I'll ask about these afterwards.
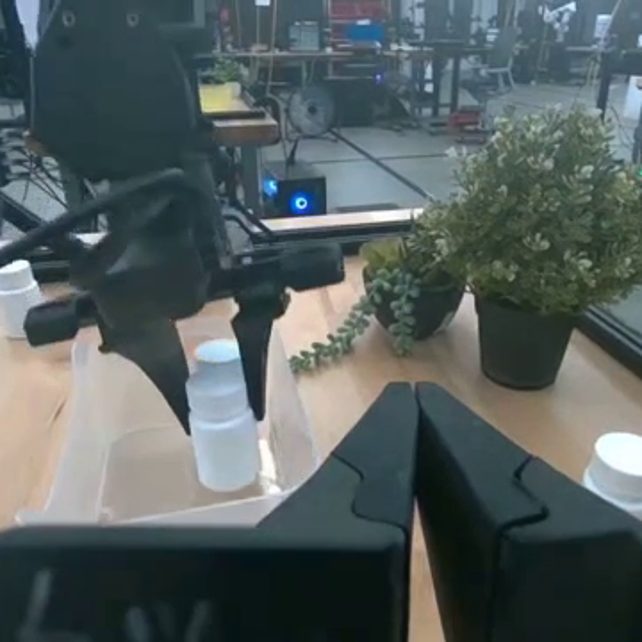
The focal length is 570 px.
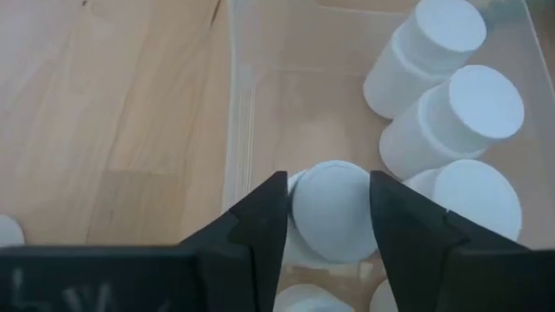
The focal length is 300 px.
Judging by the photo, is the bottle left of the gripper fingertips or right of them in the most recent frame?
Right.
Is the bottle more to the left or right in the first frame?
Right.
